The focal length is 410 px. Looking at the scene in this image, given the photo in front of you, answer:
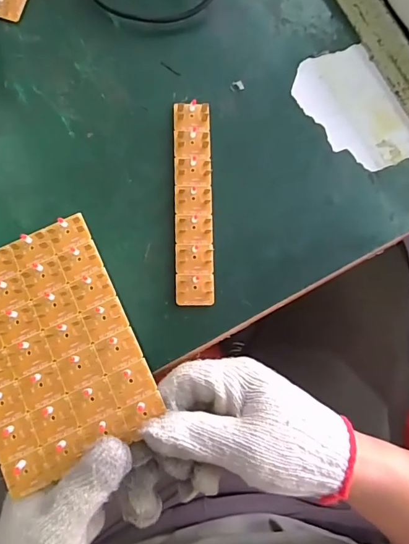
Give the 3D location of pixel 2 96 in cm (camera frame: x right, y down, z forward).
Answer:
(-16.9, -14.7, 31.8)

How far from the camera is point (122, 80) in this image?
0.334 meters

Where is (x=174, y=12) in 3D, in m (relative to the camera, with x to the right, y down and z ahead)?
(-0.028, -0.228, 0.349)

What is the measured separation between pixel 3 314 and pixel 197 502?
0.909 ft

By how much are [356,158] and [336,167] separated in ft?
0.068

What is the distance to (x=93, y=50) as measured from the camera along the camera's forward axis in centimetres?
33.3

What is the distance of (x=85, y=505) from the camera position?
0.831 feet

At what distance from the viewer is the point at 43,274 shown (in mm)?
293

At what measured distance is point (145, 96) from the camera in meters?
0.335

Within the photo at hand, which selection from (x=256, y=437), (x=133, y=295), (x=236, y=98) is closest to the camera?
(x=256, y=437)

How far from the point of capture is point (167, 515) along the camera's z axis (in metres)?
0.411

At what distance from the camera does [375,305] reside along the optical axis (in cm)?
48.2

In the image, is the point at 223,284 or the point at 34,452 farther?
the point at 223,284

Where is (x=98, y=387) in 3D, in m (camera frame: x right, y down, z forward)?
(-0.075, 0.079, 0.283)

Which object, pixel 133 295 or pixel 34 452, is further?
pixel 133 295

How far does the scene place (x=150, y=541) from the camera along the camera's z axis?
39.2 cm

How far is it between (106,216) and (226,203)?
97mm

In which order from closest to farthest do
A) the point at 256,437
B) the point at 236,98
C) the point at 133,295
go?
the point at 256,437 → the point at 133,295 → the point at 236,98

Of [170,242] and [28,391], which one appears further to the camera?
[170,242]

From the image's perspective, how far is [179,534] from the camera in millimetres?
383

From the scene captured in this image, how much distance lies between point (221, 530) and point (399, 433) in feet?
0.815

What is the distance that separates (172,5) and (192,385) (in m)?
0.318

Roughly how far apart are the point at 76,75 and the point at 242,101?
14.1cm
